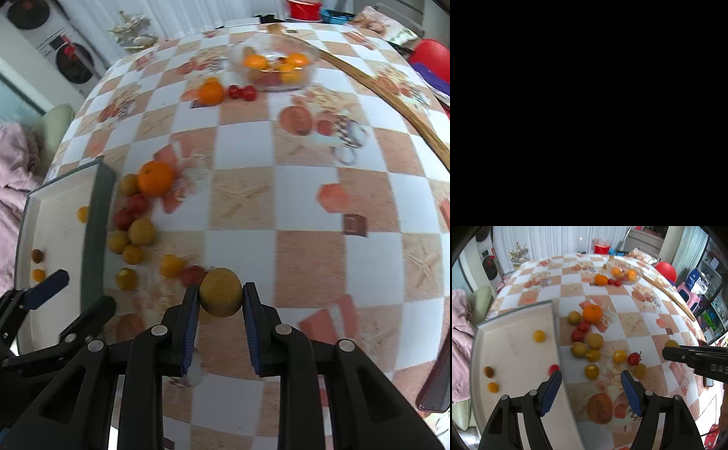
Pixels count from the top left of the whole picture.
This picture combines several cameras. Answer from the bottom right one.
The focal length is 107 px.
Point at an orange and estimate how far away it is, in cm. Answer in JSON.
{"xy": [592, 313], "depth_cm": 18.8}
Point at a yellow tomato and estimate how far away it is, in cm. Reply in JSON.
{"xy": [539, 335], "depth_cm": 16.7}
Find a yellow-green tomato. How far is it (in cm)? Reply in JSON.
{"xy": [591, 372], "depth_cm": 15.6}
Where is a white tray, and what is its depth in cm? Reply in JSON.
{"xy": [512, 360], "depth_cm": 15.5}
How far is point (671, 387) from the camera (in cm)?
16.0
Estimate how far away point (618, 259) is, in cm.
29.1
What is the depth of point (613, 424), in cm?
13.1
